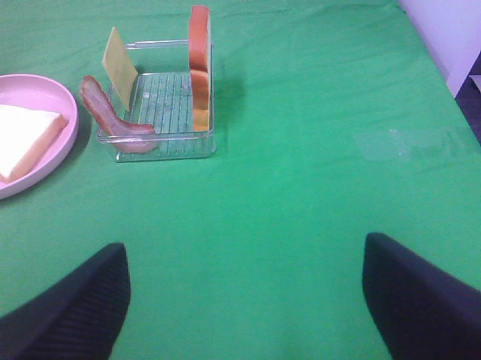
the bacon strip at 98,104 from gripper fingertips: 36.3 cm
